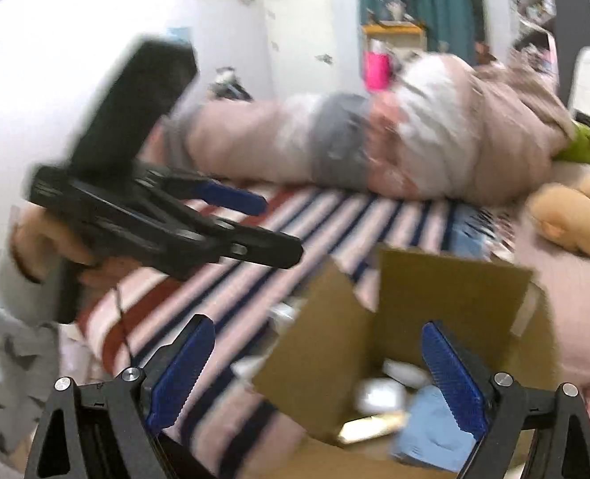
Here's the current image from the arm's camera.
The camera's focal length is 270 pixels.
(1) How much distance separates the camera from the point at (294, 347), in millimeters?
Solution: Roughly 176 millimeters from the viewpoint.
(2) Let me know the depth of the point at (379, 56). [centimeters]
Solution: Roughly 210.3 centimeters from the viewpoint.
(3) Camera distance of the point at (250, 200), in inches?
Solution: That's 9.2 inches.
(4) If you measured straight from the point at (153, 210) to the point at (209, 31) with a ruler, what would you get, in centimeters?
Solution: Somewhere around 326.2 centimeters.
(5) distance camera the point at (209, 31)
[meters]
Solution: Roughly 2.263 meters.
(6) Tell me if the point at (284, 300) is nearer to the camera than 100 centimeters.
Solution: yes
